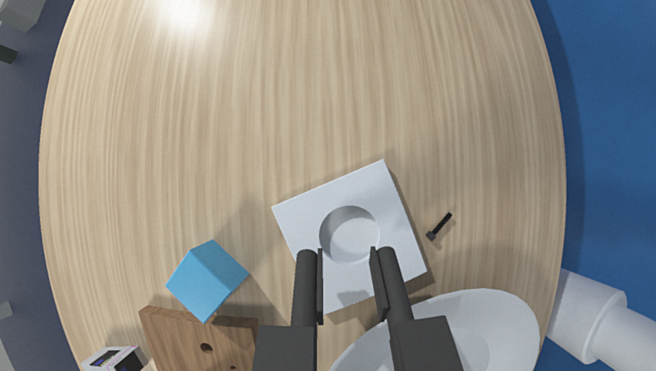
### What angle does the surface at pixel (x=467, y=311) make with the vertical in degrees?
58 deg

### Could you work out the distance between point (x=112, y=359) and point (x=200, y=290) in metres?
0.147 meters

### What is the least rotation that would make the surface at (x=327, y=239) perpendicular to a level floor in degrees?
90 deg

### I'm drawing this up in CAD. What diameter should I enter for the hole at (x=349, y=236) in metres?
0.036 meters

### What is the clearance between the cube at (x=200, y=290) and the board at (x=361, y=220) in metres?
0.034 meters

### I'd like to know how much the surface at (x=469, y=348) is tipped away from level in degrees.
0 deg

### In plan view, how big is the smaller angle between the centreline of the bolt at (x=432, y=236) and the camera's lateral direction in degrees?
46 deg

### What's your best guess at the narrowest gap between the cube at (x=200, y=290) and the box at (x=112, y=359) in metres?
0.112 meters

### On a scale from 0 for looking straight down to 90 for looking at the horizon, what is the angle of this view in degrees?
1 deg

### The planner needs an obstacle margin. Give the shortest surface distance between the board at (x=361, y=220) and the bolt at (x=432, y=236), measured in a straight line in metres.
0.008 meters

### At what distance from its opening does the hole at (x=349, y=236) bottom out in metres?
0.006 meters

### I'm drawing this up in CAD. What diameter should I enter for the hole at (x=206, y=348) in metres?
0.010 meters

